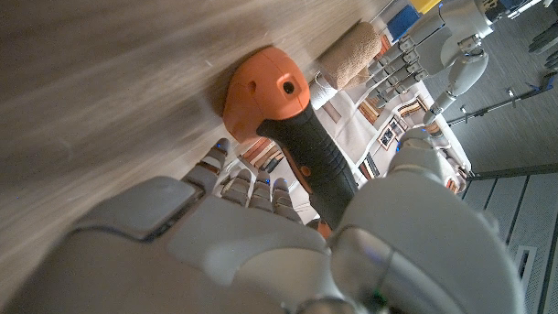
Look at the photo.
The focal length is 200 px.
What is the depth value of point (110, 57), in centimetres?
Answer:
Roughly 6.4 centimetres.
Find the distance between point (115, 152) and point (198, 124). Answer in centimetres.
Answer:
Roughly 6.3 centimetres in a straight line.
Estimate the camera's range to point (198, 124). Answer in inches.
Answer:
Looks like 6.6 inches.
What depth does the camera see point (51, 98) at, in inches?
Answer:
2.4 inches from the camera.
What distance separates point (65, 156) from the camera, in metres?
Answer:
The camera is 0.087 metres from point (65, 156).
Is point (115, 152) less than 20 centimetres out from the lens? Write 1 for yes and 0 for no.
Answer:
1
